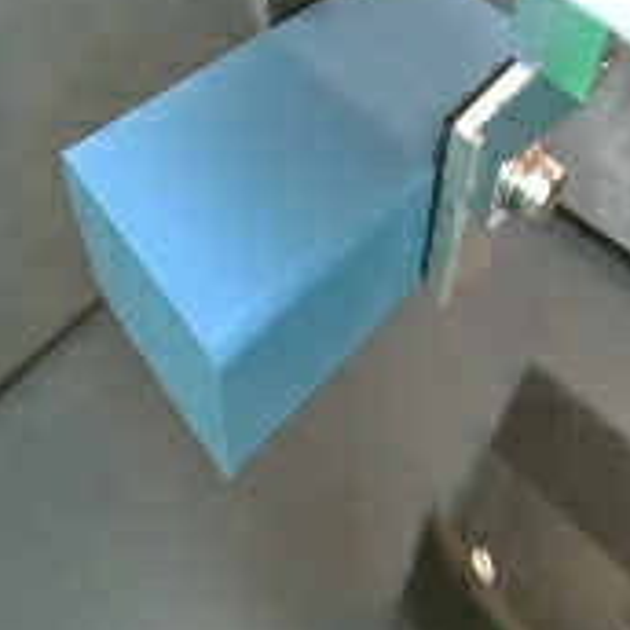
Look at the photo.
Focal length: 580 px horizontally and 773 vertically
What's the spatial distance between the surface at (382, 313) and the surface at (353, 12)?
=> 61 millimetres.
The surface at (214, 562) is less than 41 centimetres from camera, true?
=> Yes.
